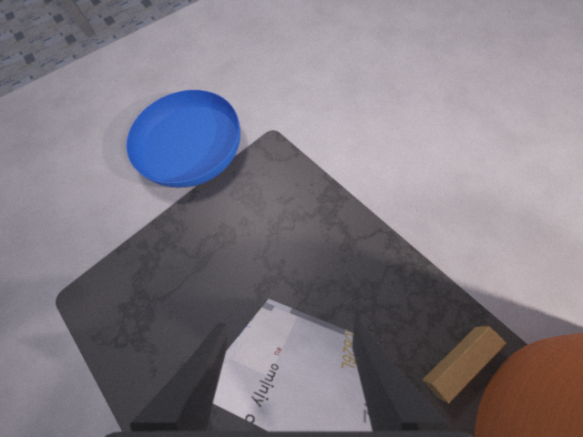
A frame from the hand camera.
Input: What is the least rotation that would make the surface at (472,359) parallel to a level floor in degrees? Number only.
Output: 0
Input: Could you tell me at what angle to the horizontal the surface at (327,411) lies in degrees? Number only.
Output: 60
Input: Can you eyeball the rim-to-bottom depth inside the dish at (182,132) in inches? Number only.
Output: 0.9
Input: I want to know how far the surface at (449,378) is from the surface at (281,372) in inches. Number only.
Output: 6.0
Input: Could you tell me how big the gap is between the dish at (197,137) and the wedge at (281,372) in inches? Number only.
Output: 6.3
